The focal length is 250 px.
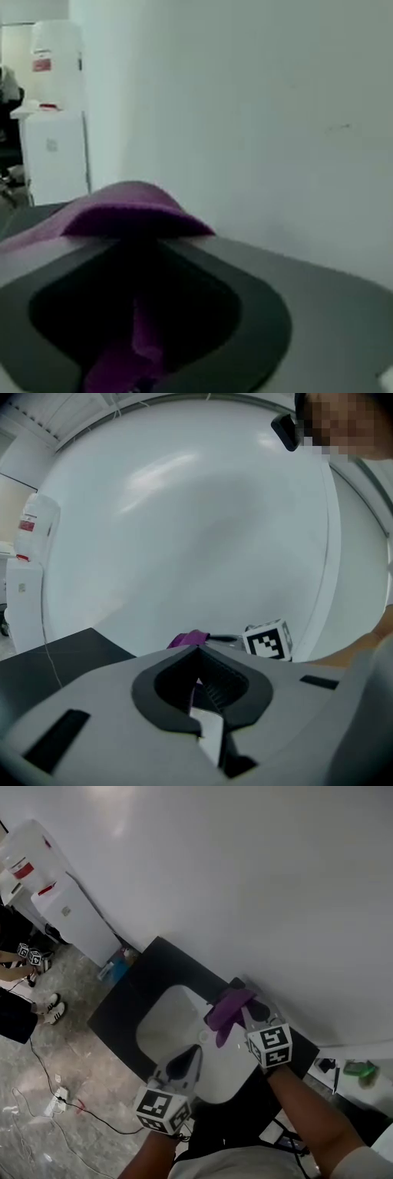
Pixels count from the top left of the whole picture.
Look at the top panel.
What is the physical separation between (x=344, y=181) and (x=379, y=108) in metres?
0.039

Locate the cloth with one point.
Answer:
(121, 217)

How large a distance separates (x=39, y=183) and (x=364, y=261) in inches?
52.05

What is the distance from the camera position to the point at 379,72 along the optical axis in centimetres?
8.2

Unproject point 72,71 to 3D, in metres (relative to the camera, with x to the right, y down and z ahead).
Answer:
(-0.601, -0.581, 0.981)

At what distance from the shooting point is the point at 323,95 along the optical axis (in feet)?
0.356

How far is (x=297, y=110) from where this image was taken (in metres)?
0.124

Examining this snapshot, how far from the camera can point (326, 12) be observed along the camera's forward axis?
86mm

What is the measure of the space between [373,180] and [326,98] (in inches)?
1.69

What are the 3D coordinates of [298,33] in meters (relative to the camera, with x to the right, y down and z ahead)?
(0.056, -0.077, 0.103)

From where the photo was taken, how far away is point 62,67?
3.089ft

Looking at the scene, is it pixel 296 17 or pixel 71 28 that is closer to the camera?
pixel 296 17

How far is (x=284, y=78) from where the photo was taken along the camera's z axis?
123 millimetres

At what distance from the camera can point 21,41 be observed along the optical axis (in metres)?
2.249

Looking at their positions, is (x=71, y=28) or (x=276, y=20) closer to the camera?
(x=276, y=20)

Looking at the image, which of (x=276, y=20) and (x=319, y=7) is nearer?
(x=319, y=7)

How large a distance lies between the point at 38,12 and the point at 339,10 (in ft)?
13.104

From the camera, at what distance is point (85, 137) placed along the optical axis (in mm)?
1098
